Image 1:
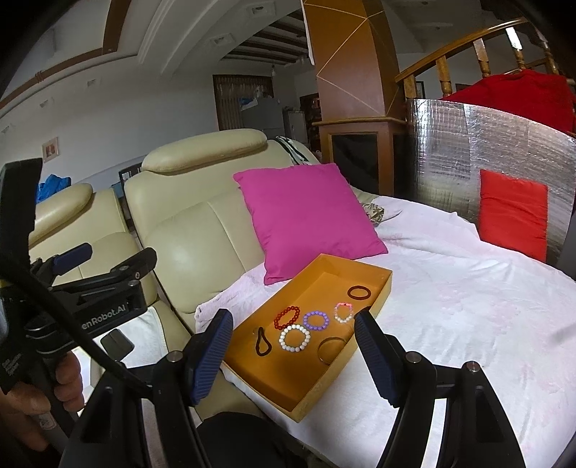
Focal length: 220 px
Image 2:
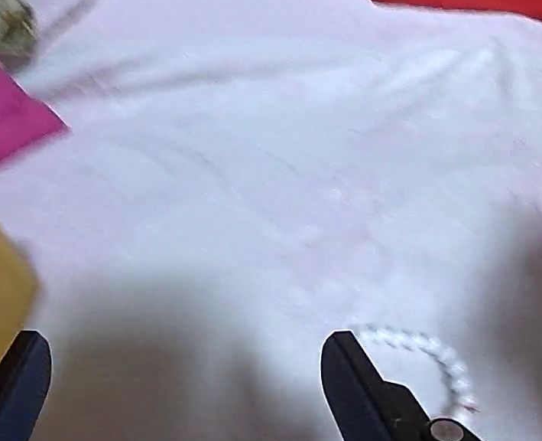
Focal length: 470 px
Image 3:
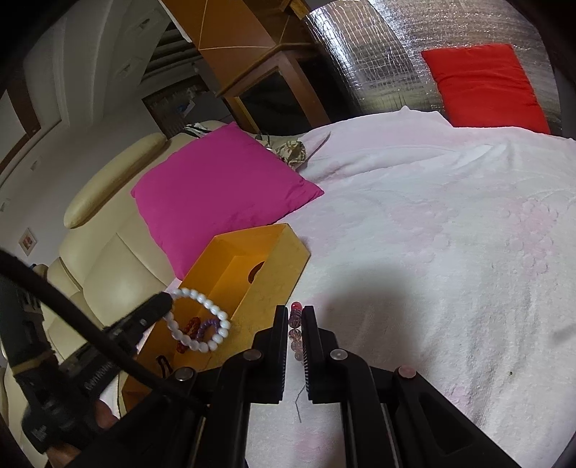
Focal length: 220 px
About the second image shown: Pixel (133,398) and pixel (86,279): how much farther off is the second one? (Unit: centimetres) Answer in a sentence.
Pixel (86,279) sits 5.7 cm further back.
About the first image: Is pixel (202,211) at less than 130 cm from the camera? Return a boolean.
True
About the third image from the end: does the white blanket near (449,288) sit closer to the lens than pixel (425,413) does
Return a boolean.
False
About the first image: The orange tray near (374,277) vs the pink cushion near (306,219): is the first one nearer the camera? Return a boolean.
True
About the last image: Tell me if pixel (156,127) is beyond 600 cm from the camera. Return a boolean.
False
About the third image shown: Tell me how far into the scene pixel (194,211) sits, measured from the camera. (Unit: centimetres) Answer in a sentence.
It's about 44.2 cm away.
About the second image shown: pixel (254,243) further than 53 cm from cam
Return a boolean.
False
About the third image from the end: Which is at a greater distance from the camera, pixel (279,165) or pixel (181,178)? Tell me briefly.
Farther: pixel (279,165)
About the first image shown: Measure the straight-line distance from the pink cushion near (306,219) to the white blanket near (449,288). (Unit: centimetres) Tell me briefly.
Roughly 44.3 cm in a straight line.
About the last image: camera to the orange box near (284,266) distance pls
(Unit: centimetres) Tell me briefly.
Approximately 28.1 cm.
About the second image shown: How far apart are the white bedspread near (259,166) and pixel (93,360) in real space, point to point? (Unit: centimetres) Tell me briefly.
Roughly 17.7 cm.
